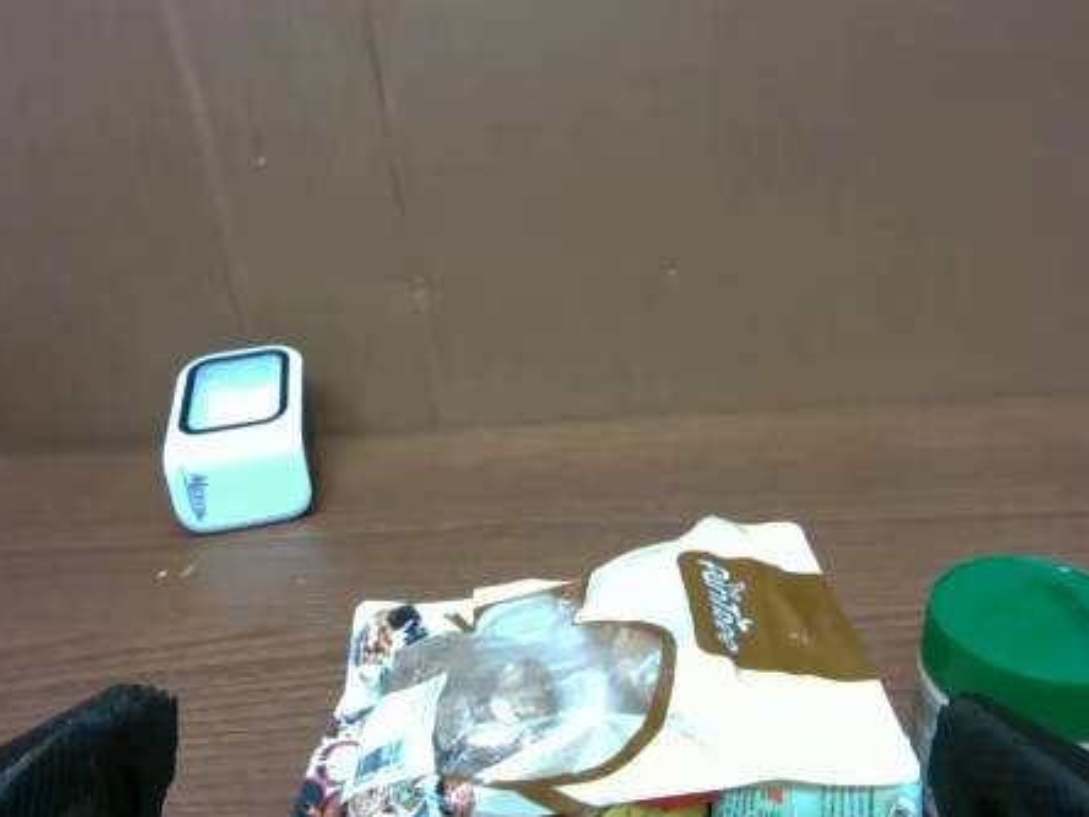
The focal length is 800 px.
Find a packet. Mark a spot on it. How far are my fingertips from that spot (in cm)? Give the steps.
Where the fingertips would meet: at (553, 730), depth: about 9.5 cm
Packet: at (668, 678), depth: about 27.2 cm
Forward = object depth - fingertip depth = 27.2 - 9.5 = 17.7 cm
Right of the fingertips: about 3.9 cm
Down from the fingertips: about 4.7 cm
Straight-line distance = sqrt(forward^2 + right^2 + down^2) = sqrt(17.7^2 + 3.9^2 + 4.7^2) = 18.7 cm
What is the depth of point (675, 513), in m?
0.493
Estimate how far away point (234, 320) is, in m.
0.635
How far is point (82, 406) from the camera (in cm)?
68.5
